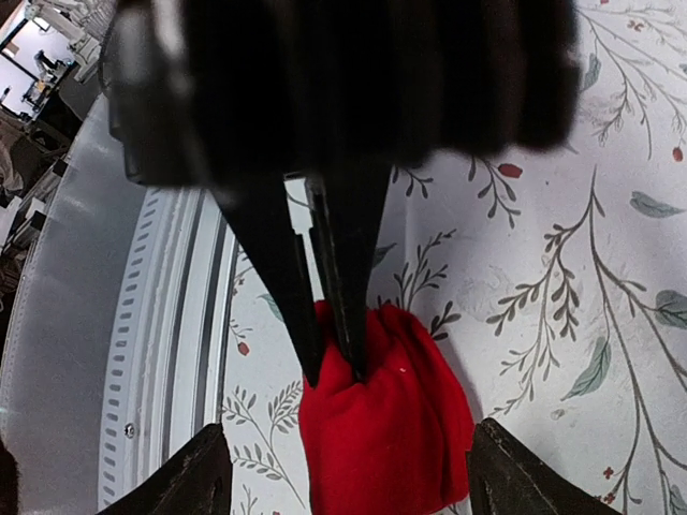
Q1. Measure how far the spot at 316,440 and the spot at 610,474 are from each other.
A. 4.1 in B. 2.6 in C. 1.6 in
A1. A. 4.1 in

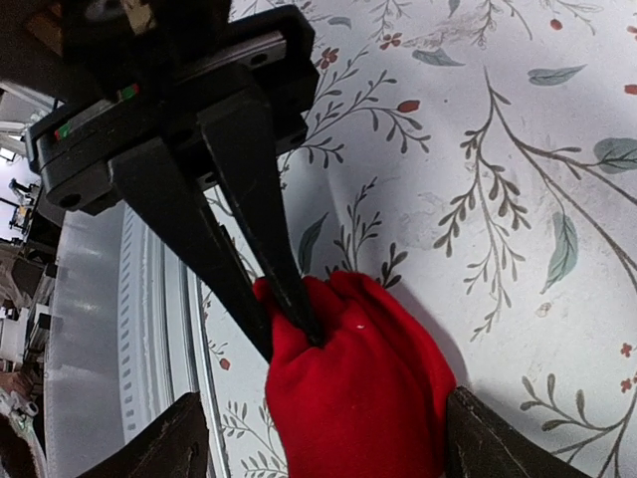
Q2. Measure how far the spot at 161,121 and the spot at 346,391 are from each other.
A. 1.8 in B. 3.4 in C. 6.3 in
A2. B. 3.4 in

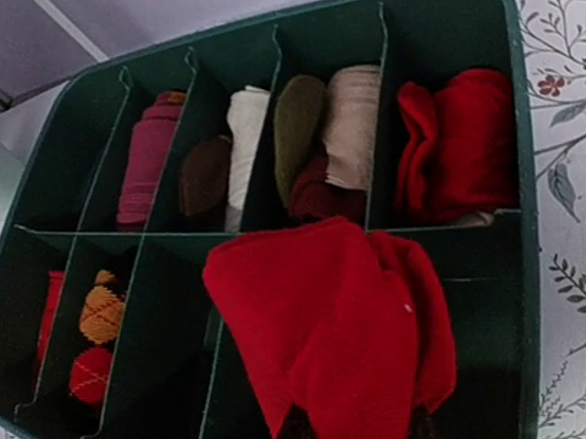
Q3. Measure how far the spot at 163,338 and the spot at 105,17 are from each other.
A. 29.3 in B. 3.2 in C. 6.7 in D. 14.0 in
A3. D. 14.0 in

